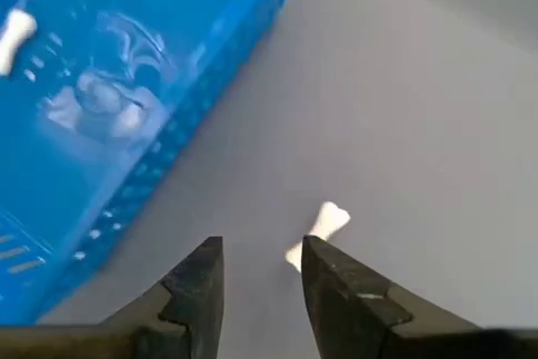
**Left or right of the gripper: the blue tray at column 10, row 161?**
left

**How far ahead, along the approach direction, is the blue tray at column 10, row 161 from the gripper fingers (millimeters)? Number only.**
36

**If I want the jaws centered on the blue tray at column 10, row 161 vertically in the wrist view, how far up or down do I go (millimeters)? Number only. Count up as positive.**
+20

